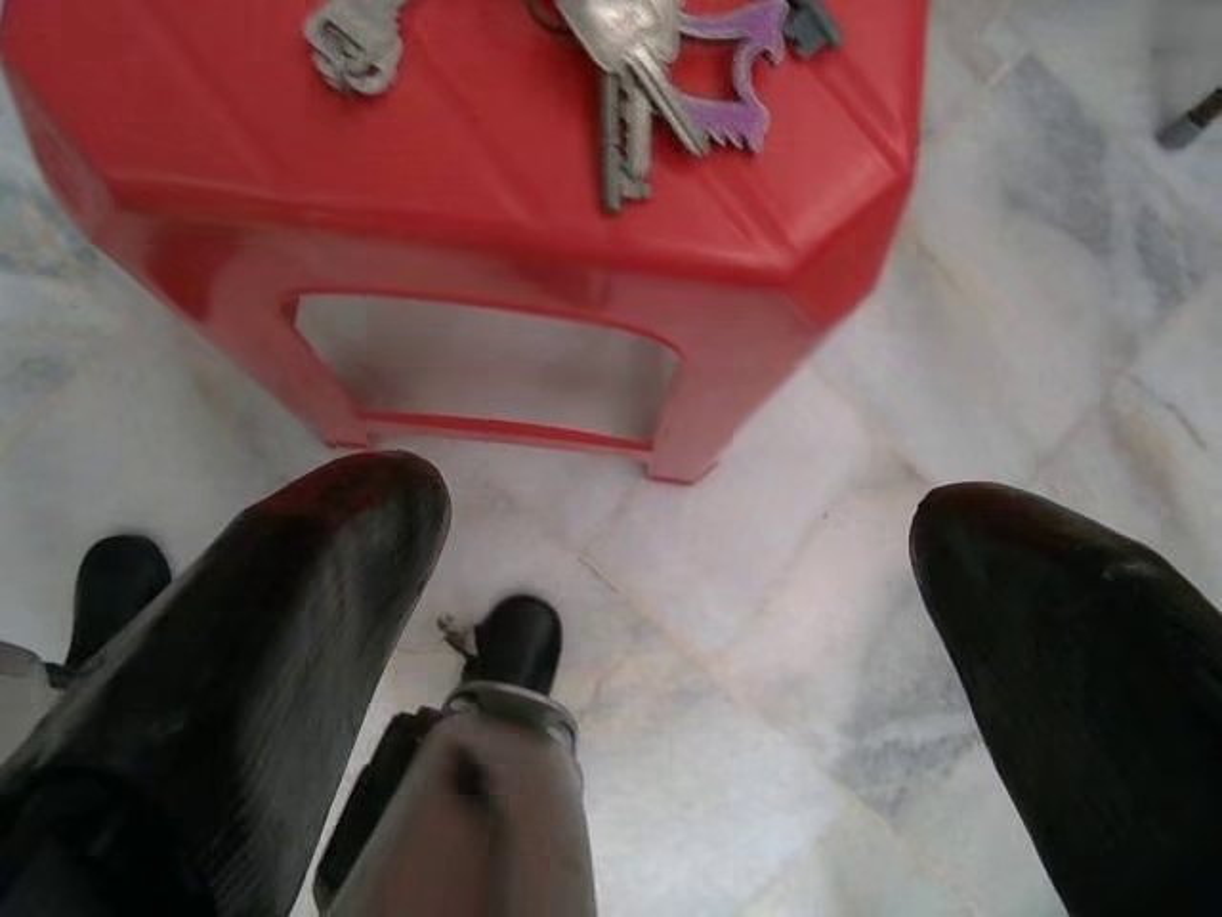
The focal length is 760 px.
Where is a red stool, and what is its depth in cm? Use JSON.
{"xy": [249, 190], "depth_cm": 20.7}
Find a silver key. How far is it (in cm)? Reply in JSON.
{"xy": [354, 37], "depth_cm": 20.3}
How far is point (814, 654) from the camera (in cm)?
65.0
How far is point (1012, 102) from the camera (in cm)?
69.8
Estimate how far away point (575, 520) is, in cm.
64.0
